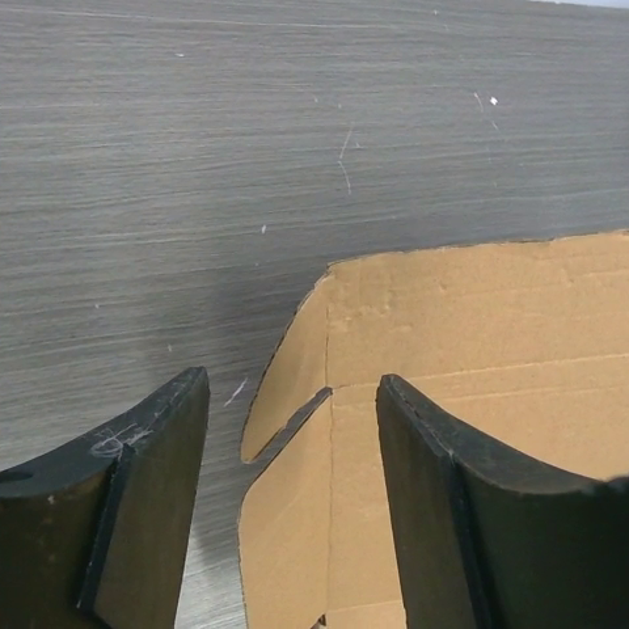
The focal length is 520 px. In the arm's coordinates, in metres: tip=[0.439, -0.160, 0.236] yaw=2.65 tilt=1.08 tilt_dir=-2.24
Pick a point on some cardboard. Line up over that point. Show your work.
Cardboard: at (570, 346)
Where the gripper would land: (190, 390)
Gap right in the picture ≈ 0.128 m
Gap up in the picture ≈ 0.015 m
Picture right, in the arm's axes = (cos(yaw), sin(yaw)) = (cos(2.65), sin(2.65)) = (-0.882, 0.472)
Picture up, in the arm's axes = (-sin(yaw), cos(yaw)) = (-0.472, -0.882)
Move = gap right × picture right + gap up × picture up = 0.128 × (-0.882, 0.472) + 0.015 × (-0.472, -0.882) = (-0.120, 0.047) m
Target = tip + move = (0.439, -0.160) + (-0.120, 0.047) = (0.319, -0.113) m
Distance to move = √((-0.120)² + 0.047²) = 0.129 m
Lined up before moving (within 0.02 m)? 0.129 ≥ 0.02, so no
